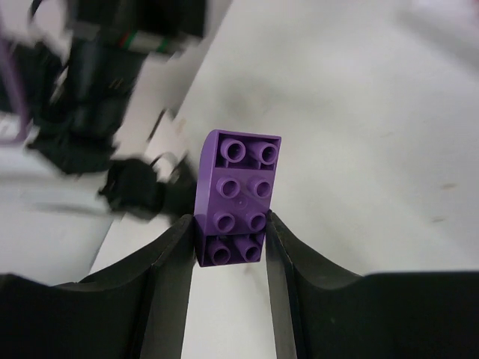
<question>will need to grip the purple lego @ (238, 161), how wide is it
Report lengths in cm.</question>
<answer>3.5cm</answer>
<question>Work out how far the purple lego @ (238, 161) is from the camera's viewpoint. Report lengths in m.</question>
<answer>0.126m</answer>
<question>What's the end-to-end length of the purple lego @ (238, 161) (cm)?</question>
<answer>5.9cm</answer>
